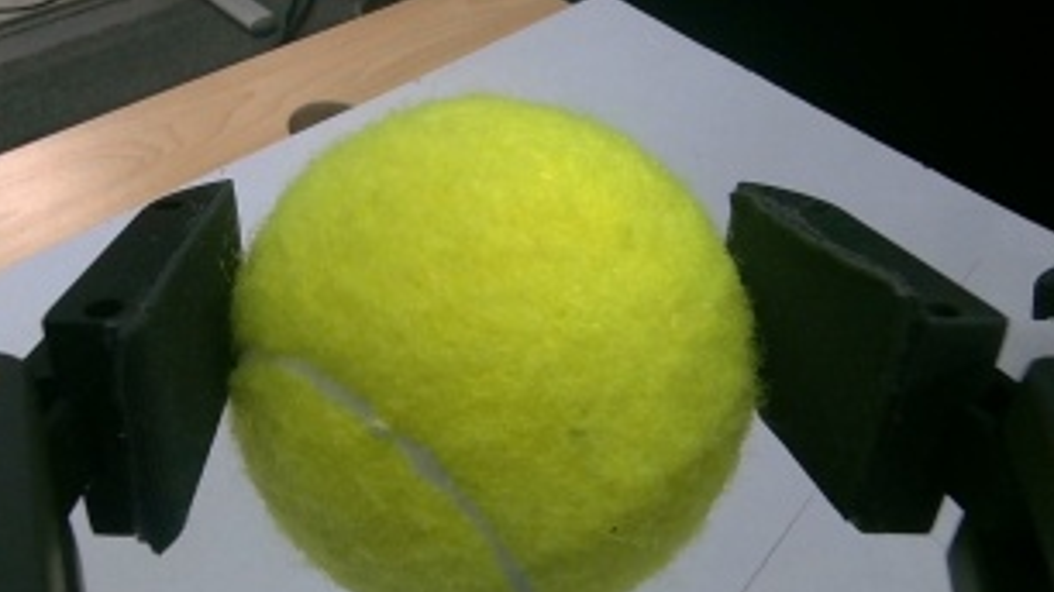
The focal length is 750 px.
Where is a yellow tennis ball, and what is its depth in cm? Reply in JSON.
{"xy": [490, 356], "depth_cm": 8.1}
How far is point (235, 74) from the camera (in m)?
0.478
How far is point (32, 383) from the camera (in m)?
0.075
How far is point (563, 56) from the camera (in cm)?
49.4
